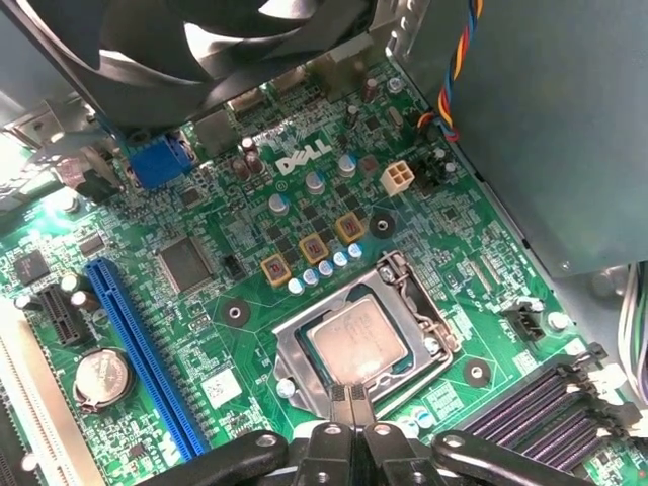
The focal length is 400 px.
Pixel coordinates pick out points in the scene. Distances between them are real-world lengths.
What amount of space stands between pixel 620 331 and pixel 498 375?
5.8 centimetres

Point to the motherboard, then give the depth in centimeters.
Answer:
(203, 303), 17.0 centimeters

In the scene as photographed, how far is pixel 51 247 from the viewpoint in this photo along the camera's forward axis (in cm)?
17.0

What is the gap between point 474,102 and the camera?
173mm

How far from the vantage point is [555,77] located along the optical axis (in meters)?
0.131

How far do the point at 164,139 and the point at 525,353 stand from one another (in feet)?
0.579

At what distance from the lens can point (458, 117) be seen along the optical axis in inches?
7.43

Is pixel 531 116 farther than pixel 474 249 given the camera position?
No

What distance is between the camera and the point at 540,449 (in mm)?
159

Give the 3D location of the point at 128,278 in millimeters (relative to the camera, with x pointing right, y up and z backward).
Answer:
(-84, -13, -170)

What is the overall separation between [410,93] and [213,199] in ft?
0.353

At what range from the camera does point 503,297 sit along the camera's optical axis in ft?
0.581

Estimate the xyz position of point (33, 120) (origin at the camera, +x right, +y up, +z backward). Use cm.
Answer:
(-10.2, 4.5, -13.9)

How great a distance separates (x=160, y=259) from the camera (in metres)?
0.171

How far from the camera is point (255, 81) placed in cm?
13.5

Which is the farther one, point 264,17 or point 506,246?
point 506,246

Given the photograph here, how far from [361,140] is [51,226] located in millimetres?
143

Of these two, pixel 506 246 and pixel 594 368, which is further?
pixel 506 246
